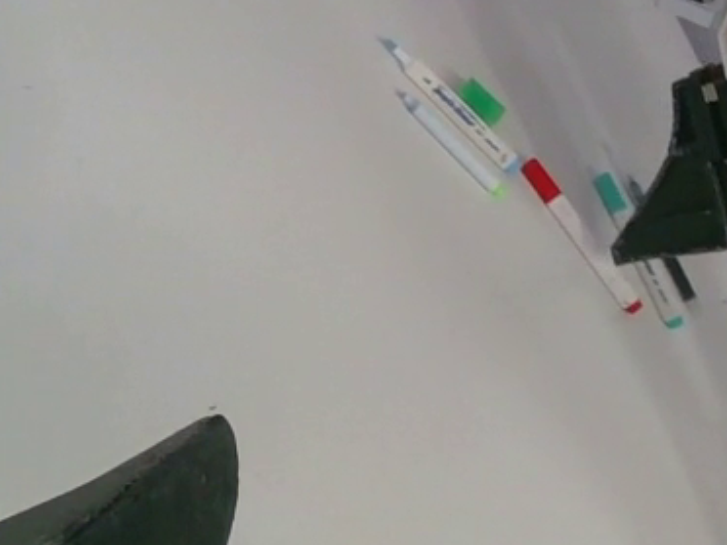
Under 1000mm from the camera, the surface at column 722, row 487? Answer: Yes.
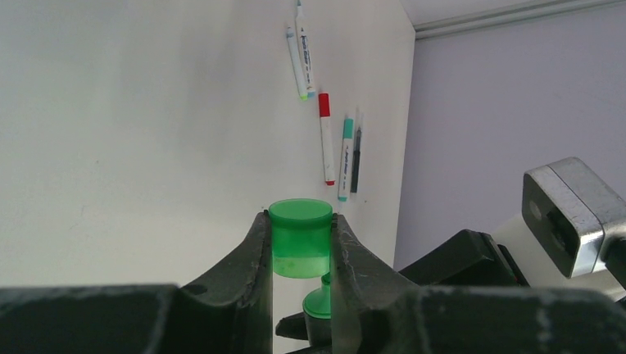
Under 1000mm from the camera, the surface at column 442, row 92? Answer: Yes.
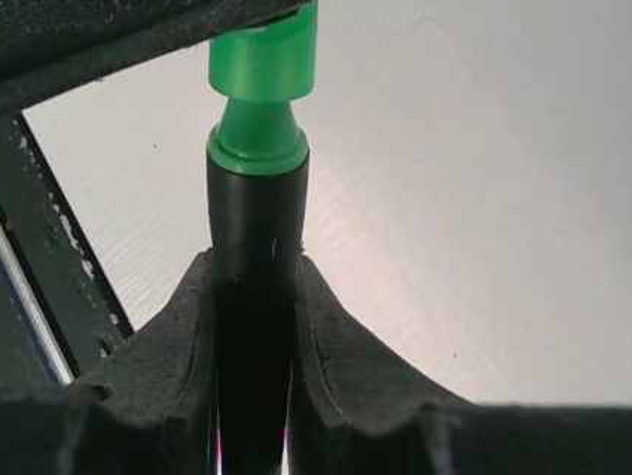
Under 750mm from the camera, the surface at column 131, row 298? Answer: Yes.
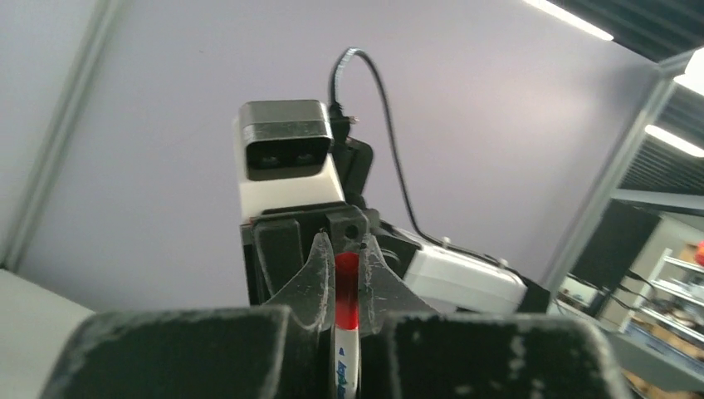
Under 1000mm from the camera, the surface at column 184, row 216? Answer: Yes.
